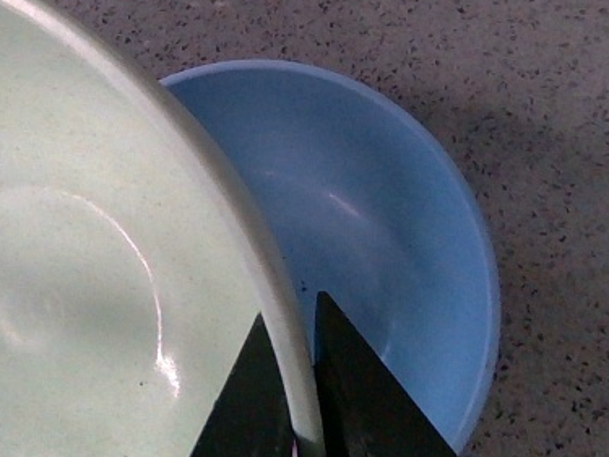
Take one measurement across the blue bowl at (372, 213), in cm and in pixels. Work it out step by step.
Real size ≈ 10.6 cm
Edge pixels: (274, 62), (477, 420)
Size in the image = √((477 - 274)² + (420 - 62)²) = 412 px
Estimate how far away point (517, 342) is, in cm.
20.1
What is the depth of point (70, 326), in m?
0.137
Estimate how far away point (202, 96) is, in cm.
19.8
